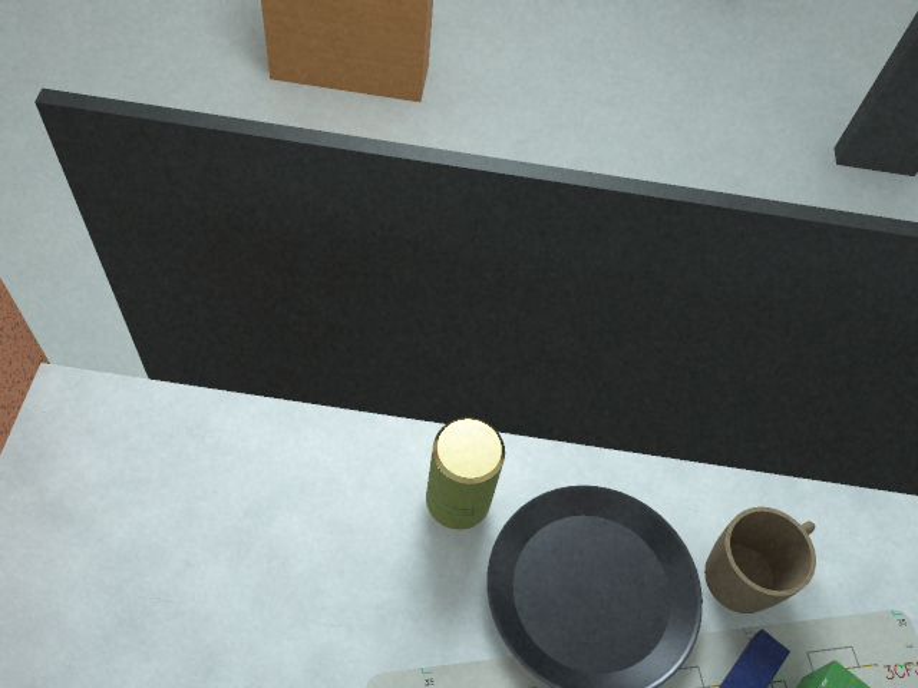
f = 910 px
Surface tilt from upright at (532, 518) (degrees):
61°
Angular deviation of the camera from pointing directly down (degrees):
32°
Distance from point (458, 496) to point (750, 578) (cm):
31 centimeters
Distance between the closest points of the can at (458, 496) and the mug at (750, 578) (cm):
21 centimeters
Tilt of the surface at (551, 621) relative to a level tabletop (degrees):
0°
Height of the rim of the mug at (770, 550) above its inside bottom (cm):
8 centimeters
